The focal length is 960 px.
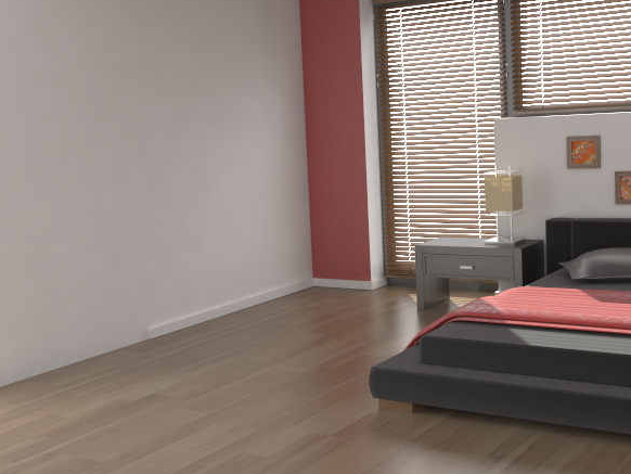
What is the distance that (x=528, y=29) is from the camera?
6519mm

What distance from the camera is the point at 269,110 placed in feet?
22.4

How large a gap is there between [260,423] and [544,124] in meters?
3.08

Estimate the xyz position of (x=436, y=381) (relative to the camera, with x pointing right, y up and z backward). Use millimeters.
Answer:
(497, -598, -4074)

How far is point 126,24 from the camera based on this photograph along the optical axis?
5539mm

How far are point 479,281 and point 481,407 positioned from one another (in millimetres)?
2931

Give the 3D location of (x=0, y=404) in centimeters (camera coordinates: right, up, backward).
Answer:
(-151, -80, -451)

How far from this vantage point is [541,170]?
20.5ft

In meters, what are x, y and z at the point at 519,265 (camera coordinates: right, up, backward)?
(1.22, -0.17, -5.94)

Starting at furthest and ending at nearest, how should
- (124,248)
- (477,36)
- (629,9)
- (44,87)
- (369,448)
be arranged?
(477,36), (629,9), (124,248), (44,87), (369,448)

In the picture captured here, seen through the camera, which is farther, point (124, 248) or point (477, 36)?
point (477, 36)

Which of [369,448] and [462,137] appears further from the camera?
[462,137]

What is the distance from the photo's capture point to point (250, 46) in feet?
21.7

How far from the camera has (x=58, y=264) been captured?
513cm

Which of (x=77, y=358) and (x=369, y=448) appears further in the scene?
(x=77, y=358)

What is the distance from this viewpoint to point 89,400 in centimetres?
452

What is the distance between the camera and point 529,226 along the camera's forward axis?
20.8 ft

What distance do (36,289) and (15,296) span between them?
15 centimetres

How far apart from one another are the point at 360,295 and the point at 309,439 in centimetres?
308

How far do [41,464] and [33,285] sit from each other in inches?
59.6

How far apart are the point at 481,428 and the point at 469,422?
0.30 feet

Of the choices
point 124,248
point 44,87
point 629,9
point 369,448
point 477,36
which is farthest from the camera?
point 477,36

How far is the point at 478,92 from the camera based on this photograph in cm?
675
